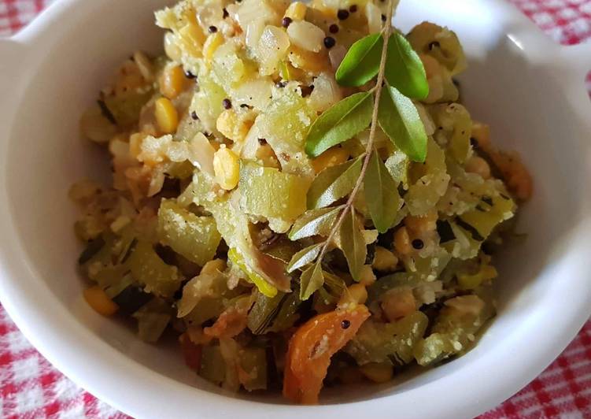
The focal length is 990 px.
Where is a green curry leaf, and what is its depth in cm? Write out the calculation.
Location: (381, 194)
Edge pixels: (374, 151), (386, 231)
Apparent span = √((386 − 374)² + (231 − 151)²) = 81 px
Physical span ≈ 1.7 cm
Depth = focal length × physical span ÷ apparent span = 990 × 1.7 ÷ 81 = 20.8 cm
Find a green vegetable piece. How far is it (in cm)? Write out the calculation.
Location: (287, 127)
Edge pixels: (283, 88), (291, 172)
Apparent span = √((291 − 283)² + (172 − 88)²) = 84 px
Physical span ≈ 1.9 cm
Depth = focal length × physical span ÷ apparent span = 990 × 1.9 ÷ 84 = 22.4 cm
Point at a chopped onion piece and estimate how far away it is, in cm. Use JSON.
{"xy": [306, 35], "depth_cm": 22.5}
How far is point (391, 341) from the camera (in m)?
0.231
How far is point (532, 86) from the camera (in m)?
0.259
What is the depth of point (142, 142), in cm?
25.4
